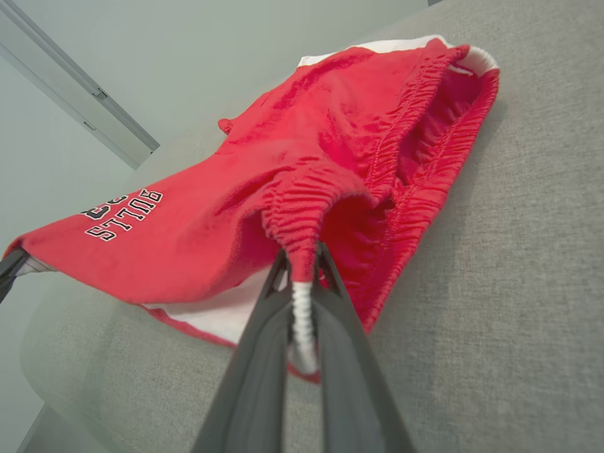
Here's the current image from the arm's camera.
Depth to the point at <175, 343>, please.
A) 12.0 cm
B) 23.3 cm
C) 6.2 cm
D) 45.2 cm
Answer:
B
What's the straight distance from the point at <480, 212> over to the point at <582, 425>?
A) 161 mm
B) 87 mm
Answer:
B
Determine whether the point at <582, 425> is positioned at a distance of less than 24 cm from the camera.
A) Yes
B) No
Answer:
A
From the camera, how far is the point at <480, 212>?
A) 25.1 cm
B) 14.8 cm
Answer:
B
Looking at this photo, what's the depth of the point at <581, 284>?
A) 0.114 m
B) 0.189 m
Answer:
A
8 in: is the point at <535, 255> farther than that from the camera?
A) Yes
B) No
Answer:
B
